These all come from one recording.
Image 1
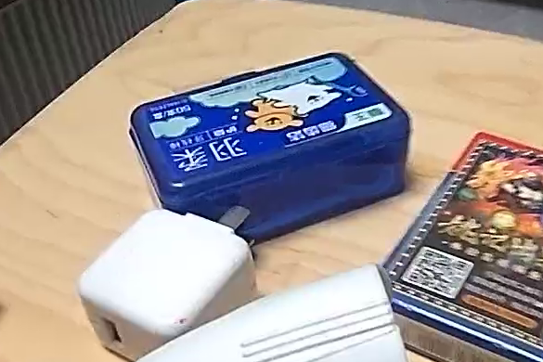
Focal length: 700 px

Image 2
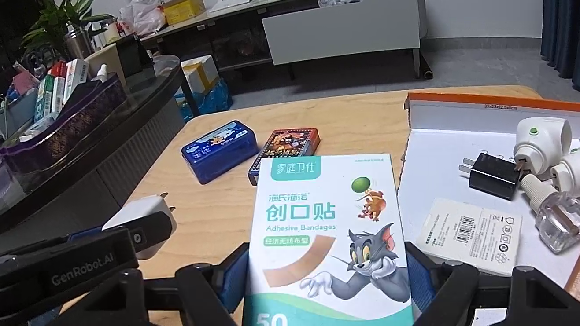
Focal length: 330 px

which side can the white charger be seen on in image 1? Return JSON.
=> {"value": "left"}
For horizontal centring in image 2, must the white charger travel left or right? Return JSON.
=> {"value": "left"}
